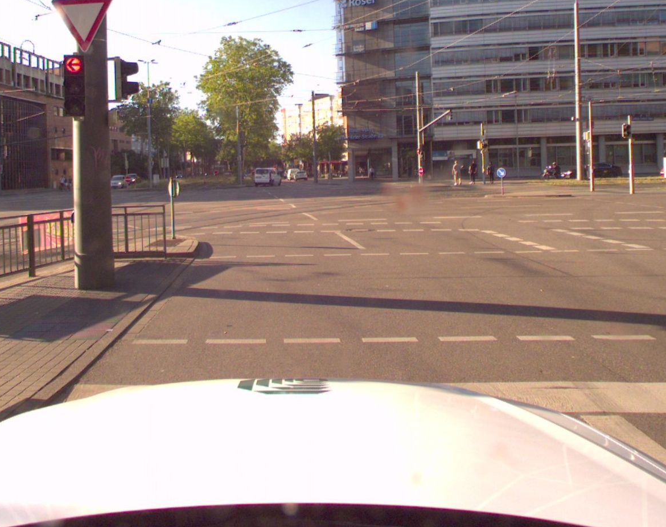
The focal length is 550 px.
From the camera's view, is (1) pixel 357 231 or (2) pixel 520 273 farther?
(1) pixel 357 231

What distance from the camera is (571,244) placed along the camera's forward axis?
11.5 meters

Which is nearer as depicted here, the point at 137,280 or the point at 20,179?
the point at 137,280

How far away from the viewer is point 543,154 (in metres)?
60.4

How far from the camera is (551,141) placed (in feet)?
199

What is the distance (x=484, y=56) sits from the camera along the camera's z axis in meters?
58.3

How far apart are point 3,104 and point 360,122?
44.8 m

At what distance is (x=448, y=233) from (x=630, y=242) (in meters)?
3.65

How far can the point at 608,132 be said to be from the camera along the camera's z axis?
195ft

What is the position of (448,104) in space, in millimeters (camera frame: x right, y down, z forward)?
(12263, -16973, 59403)

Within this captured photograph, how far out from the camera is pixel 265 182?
176 feet

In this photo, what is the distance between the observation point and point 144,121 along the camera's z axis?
2616 inches

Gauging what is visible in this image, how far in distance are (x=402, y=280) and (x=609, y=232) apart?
7812 mm

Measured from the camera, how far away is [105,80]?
704cm

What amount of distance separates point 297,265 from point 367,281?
1629 millimetres

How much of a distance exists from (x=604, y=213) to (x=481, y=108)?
44.1 meters

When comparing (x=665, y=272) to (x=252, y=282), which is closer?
(x=252, y=282)

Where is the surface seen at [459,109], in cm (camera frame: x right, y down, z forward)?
(1341, -1642, 5937)

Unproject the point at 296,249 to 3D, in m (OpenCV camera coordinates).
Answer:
(-0.77, -0.30, 11.06)

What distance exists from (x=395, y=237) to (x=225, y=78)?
5703 cm

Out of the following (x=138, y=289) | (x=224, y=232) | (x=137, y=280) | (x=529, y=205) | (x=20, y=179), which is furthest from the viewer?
(x=20, y=179)

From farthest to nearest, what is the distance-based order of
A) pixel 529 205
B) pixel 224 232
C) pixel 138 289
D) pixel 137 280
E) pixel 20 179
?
pixel 20 179 > pixel 529 205 > pixel 224 232 > pixel 137 280 > pixel 138 289

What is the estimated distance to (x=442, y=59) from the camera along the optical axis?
2312 inches
